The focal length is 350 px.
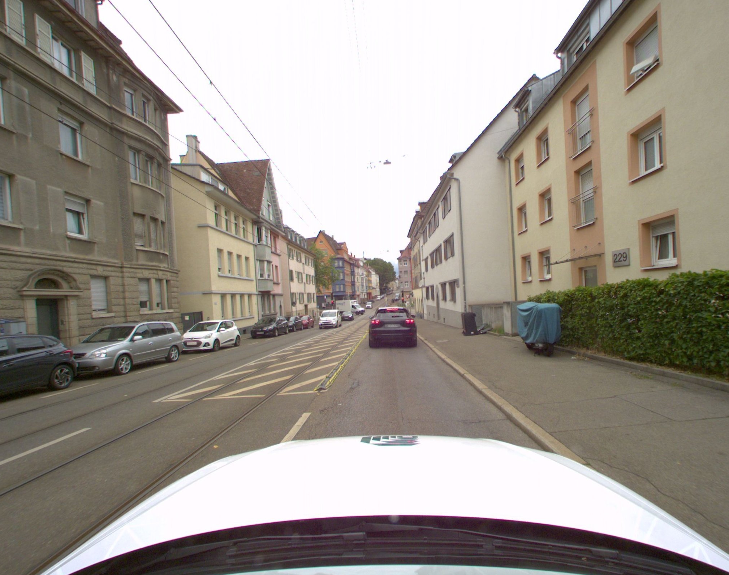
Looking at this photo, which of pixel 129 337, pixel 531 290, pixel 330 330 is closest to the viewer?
pixel 129 337

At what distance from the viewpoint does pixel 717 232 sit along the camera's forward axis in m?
7.33

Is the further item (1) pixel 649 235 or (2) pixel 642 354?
(1) pixel 649 235

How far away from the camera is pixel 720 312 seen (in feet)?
15.2

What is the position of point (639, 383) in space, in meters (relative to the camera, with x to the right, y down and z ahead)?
(4.44, 1.53, 5.33)

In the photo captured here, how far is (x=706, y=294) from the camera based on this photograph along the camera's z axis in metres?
4.79

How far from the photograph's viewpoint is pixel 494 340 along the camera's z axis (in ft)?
42.6

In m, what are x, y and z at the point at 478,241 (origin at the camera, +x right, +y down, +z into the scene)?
(6.73, -2.61, 20.31)

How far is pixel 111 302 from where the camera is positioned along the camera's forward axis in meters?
16.5

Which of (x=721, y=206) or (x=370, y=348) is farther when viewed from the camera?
(x=370, y=348)

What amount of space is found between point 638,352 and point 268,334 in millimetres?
22150

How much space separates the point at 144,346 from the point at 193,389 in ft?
17.9

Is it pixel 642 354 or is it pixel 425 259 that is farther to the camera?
pixel 425 259

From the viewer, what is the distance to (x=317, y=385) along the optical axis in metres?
7.37

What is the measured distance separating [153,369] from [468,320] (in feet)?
41.1

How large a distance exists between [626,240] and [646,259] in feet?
3.01

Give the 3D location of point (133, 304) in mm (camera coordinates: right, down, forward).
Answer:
(-11117, 863, 17666)

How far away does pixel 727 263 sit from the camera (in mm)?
7107

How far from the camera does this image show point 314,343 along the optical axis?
1801cm

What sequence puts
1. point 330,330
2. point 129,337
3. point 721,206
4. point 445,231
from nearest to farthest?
point 721,206
point 129,337
point 445,231
point 330,330

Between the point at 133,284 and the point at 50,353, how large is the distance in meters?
9.64

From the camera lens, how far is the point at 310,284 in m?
56.8

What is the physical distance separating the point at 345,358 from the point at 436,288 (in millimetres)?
20468
